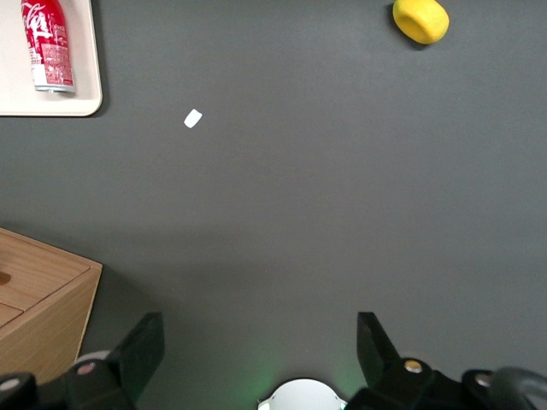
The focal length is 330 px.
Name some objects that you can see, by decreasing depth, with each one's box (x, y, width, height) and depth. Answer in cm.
- small white eraser: [184, 109, 19, 19]; 53.6 cm
- beige tray: [0, 0, 102, 116]; 53.4 cm
- wooden box: [0, 228, 102, 156]; 49.1 cm
- red soda bottle: [21, 0, 54, 92]; 46.9 cm
- yellow lemon: [393, 0, 57, 44]; 45.2 cm

